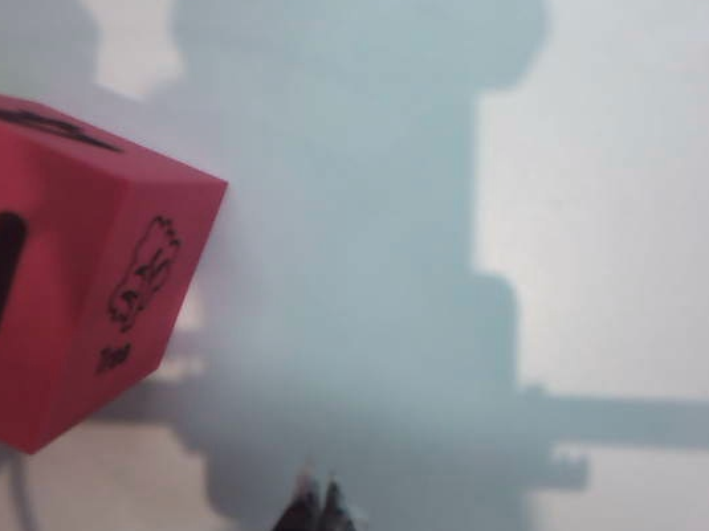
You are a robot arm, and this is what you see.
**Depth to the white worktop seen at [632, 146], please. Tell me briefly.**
Estimated at 5.2 inches.

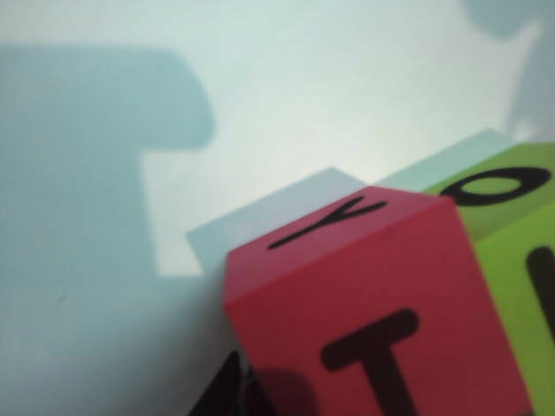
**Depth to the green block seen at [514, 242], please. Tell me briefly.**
Estimated at 3.3 inches.

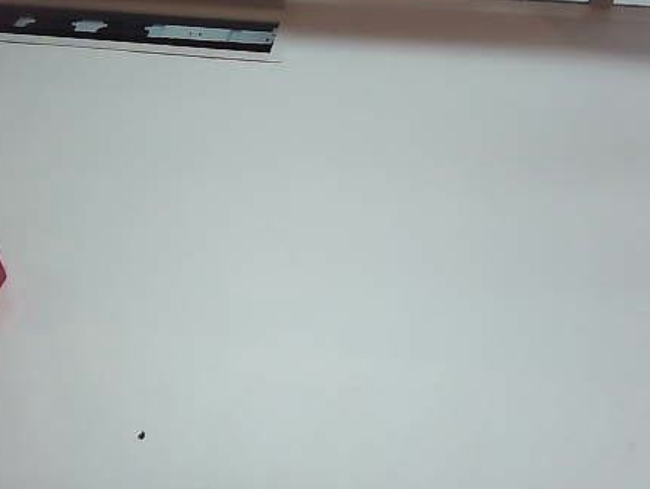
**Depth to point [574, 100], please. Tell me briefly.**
Estimated at 23.9 inches.

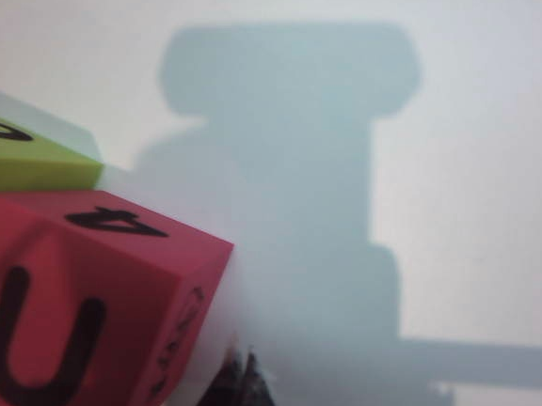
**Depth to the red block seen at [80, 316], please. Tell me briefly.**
Estimated at 3.8 inches.

